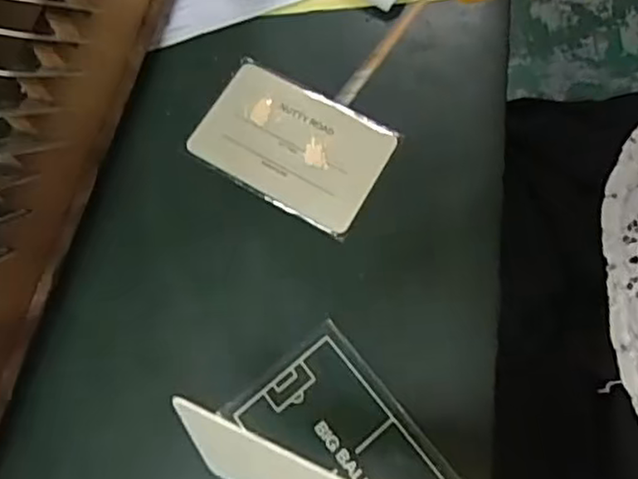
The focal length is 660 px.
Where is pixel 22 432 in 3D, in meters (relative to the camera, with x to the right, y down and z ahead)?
(-0.115, 0.072, 0.263)

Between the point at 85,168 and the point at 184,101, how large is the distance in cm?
5.9

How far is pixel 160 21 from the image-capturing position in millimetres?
314

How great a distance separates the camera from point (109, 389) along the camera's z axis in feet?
0.89

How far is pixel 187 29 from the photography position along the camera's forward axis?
1.045 ft

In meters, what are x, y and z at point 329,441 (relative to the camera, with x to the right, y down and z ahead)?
(0.003, 0.074, 0.266)

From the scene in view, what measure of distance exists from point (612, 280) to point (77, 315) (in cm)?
28.9

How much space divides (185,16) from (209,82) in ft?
0.13

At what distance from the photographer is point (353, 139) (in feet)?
0.99

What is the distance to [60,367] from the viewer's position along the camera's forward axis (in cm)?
27.2

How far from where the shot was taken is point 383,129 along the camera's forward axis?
0.30m

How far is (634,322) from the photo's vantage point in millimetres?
373

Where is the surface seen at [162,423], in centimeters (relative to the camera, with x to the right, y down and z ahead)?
(-6.3, 7.0, 27.1)

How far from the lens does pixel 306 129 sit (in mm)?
303

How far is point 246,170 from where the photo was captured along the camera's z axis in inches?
11.78
